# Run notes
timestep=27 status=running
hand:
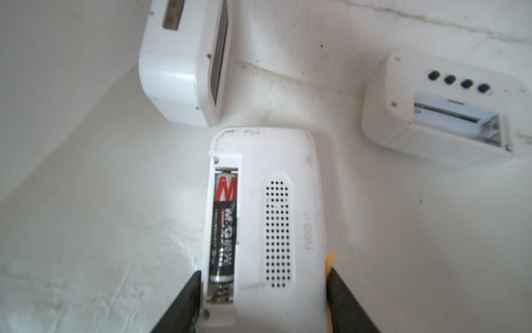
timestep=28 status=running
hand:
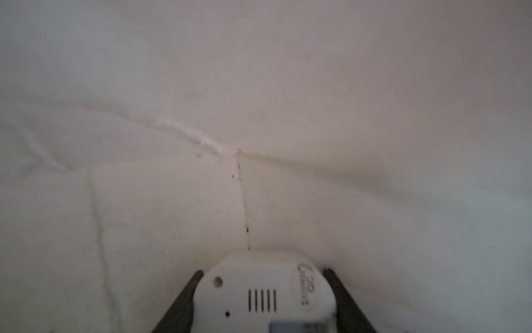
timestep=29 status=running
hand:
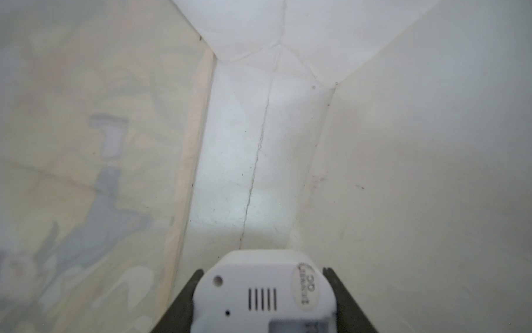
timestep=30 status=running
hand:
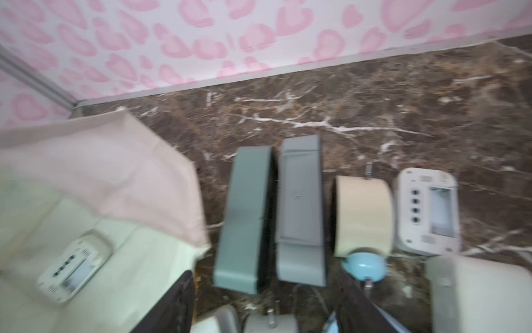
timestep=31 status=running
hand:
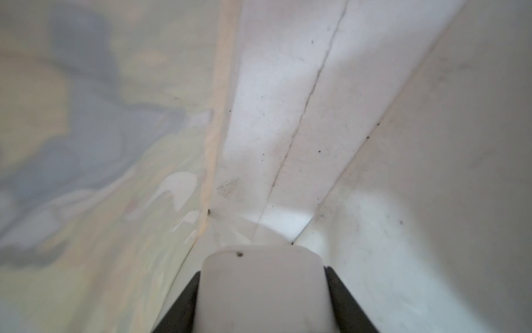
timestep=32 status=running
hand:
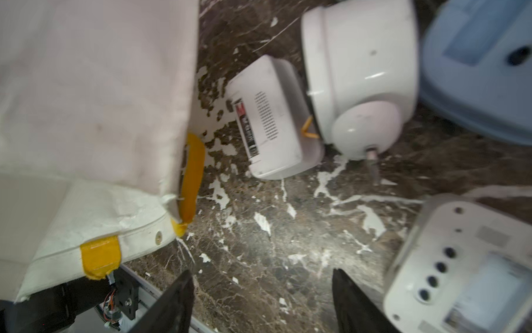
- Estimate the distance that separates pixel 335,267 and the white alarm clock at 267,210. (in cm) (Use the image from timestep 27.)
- 7.1 cm
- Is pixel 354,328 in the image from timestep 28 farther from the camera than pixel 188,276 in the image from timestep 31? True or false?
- false
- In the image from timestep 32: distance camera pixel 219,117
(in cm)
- 24.8 cm
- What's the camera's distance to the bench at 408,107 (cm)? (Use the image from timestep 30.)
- 31.2 cm
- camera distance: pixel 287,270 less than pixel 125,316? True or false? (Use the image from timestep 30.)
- true
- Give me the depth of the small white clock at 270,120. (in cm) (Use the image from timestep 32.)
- 16.7 cm
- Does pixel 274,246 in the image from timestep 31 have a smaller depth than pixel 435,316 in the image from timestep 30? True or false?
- true
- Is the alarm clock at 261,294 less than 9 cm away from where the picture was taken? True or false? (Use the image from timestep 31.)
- true
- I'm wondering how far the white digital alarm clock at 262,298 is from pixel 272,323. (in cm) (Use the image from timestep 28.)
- 0.8 cm
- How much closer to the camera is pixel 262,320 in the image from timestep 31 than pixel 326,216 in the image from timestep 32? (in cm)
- 12.2 cm
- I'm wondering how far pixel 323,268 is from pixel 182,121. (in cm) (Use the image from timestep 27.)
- 10.2 cm
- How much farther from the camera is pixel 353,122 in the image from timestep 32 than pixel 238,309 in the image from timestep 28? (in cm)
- 3.0 cm
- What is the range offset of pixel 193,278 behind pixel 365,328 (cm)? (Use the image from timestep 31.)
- 2.3 cm
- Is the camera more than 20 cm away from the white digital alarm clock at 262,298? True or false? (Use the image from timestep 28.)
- false
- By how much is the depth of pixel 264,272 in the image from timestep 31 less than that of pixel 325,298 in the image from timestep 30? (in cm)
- 16.9 cm
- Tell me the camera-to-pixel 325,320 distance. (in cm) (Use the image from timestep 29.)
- 6.9 cm
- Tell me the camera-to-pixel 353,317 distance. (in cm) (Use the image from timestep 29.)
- 6.7 cm
